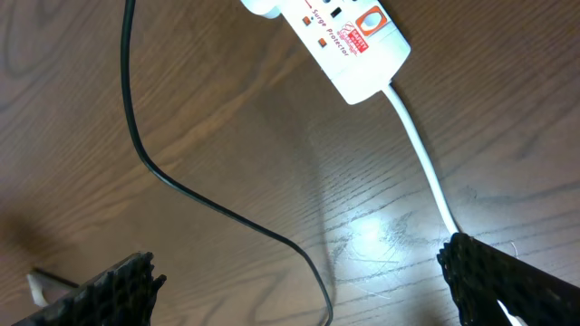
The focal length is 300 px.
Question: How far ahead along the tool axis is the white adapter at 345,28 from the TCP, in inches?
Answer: That'd be 7.4 in.

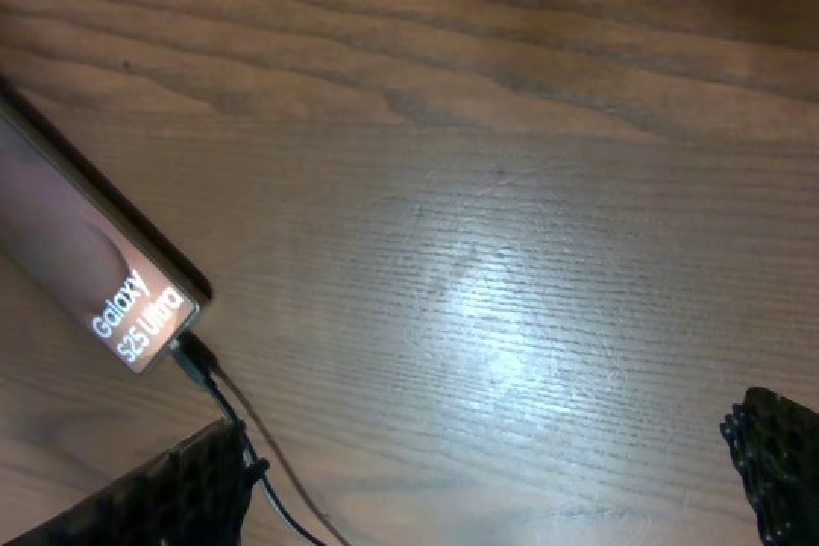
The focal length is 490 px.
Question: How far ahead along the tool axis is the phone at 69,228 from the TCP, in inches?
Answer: That'd be 6.2 in.

